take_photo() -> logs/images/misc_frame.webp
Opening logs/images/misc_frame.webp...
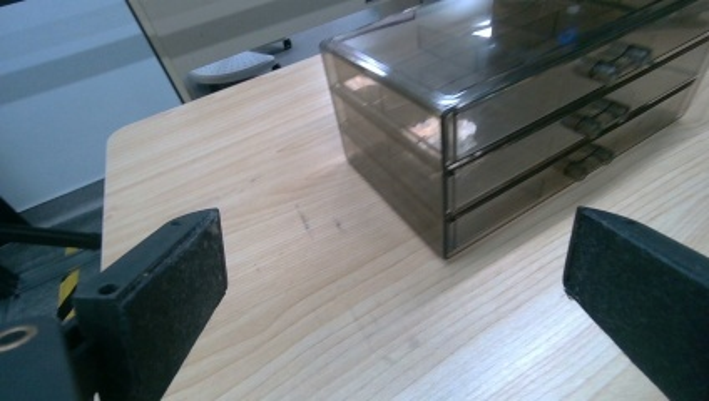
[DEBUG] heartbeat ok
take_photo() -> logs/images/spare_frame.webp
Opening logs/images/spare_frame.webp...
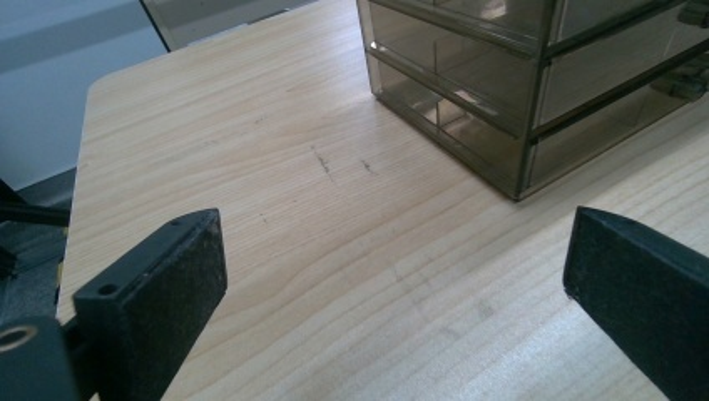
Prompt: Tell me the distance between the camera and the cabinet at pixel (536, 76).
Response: 12.5 cm.

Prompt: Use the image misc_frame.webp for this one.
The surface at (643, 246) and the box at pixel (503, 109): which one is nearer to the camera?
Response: The surface at (643, 246).

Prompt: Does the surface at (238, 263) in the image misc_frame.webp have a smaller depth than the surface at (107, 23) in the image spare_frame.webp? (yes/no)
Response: Yes.

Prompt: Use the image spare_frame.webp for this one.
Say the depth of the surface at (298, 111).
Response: 26.1 cm.

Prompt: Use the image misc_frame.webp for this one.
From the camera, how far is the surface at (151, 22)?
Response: 114.9 cm.

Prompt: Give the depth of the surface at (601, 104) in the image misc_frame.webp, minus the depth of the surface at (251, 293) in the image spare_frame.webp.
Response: 5.2 cm.

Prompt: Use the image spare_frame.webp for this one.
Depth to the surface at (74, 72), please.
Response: 108.3 cm.

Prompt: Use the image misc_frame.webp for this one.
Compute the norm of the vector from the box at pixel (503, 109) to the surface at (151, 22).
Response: 132.2 cm.

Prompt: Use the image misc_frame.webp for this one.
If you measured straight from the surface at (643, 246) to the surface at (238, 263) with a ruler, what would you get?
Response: 23.0 cm.

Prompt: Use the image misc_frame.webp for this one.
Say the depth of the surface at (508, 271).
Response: 21.5 cm.

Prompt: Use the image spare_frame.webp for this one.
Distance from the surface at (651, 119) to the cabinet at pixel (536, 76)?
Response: 10.9 cm.

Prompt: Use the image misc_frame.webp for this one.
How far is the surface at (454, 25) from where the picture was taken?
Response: 23.2 cm.

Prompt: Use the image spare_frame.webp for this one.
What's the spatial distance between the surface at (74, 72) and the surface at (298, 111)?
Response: 119.5 cm.

